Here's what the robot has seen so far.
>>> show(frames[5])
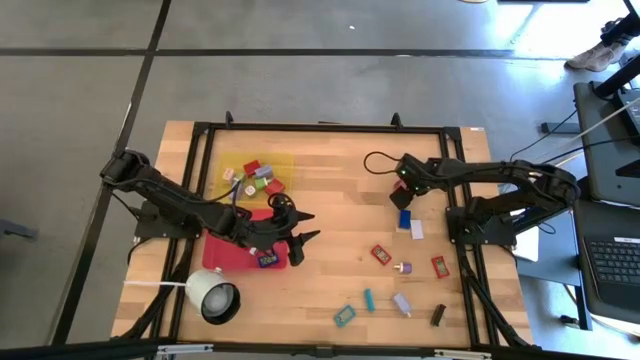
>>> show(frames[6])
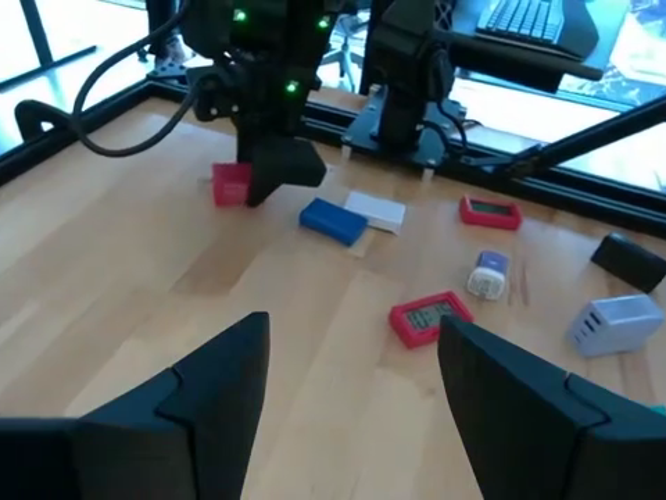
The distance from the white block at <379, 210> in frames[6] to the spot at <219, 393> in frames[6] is 428 mm.
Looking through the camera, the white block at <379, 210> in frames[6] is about 486 mm away.
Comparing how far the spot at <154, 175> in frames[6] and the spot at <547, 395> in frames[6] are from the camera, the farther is the spot at <154, 175> in frames[6].
